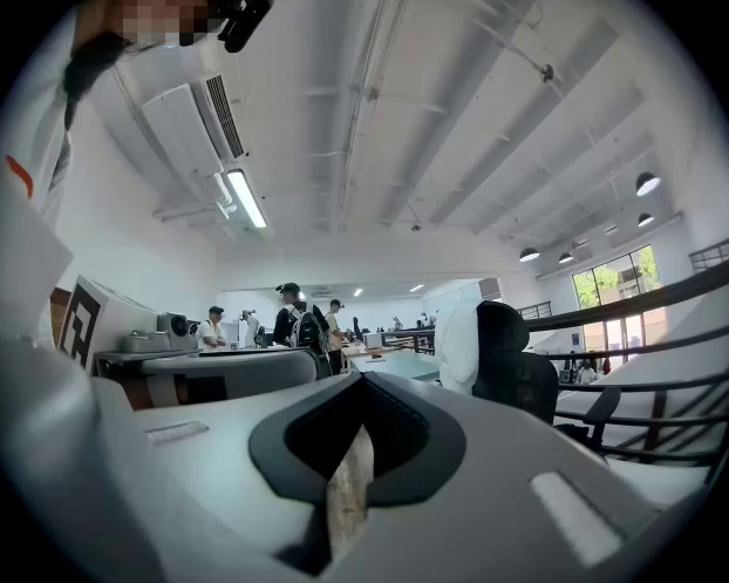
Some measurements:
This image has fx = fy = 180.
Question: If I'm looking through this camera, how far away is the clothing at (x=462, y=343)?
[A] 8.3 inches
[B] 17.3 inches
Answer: [B] 17.3 inches

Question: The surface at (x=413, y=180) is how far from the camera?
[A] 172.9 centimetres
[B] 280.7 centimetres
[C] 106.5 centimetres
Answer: [B] 280.7 centimetres

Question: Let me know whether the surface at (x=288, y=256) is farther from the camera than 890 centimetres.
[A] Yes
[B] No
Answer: [B] No

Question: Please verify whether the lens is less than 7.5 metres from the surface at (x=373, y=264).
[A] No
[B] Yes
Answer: [B] Yes

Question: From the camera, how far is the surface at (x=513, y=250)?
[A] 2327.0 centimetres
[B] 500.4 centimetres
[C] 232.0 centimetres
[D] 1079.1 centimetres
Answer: [B] 500.4 centimetres

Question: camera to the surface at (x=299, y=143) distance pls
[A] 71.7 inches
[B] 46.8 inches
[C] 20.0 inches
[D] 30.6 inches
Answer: [A] 71.7 inches

